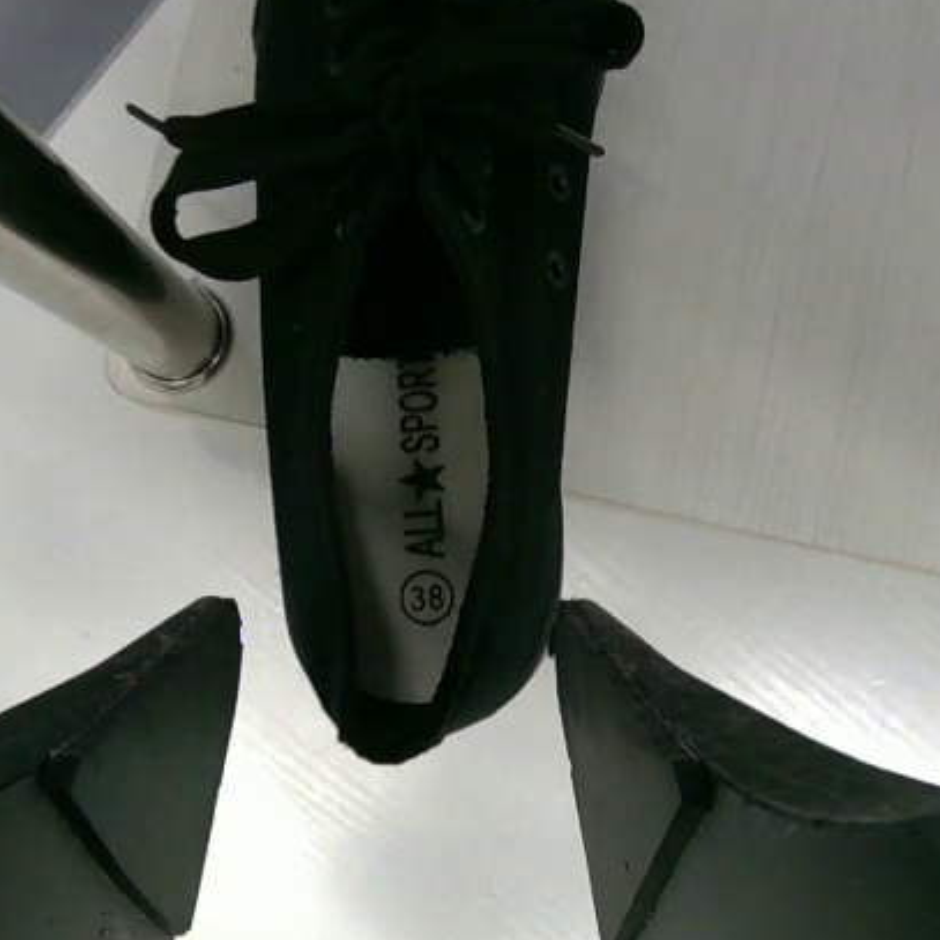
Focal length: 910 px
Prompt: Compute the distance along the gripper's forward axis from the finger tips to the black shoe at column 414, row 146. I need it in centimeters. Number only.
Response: 8

